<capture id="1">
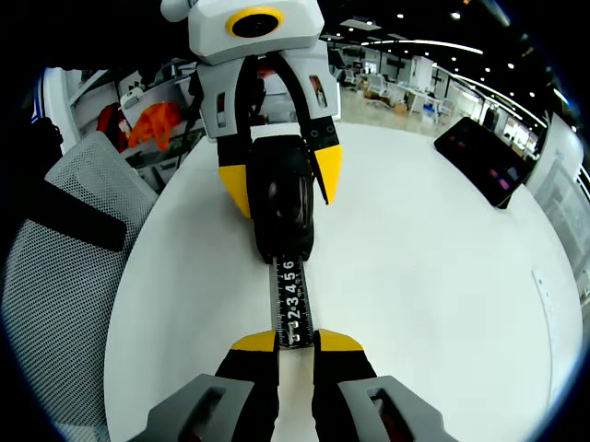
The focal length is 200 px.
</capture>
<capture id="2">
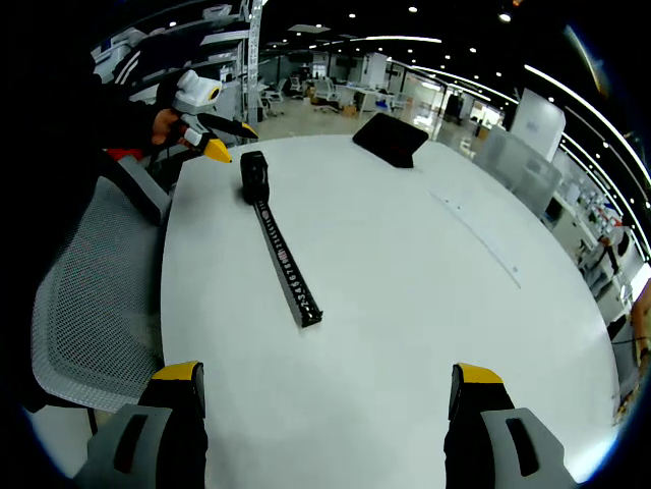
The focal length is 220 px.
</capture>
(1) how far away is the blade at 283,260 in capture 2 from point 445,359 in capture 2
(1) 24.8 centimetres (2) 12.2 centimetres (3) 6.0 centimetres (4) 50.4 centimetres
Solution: (1)
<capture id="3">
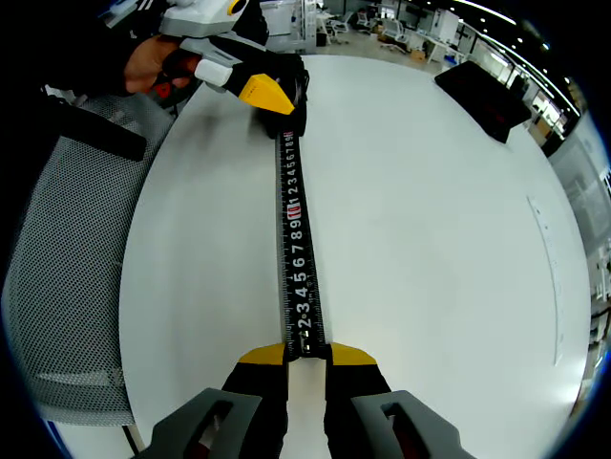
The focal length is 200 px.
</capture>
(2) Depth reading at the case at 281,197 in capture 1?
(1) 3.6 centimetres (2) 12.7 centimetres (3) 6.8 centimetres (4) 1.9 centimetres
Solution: (2)
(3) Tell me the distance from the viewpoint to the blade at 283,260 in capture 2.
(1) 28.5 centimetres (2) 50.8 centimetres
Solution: (1)
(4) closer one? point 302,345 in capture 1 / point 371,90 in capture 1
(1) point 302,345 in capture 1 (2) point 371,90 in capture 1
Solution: (1)
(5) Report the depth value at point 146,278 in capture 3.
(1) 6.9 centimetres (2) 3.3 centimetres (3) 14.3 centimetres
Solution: (3)
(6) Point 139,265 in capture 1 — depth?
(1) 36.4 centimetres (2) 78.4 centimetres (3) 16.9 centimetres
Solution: (3)
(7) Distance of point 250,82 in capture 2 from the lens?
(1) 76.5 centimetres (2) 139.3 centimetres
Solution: (1)
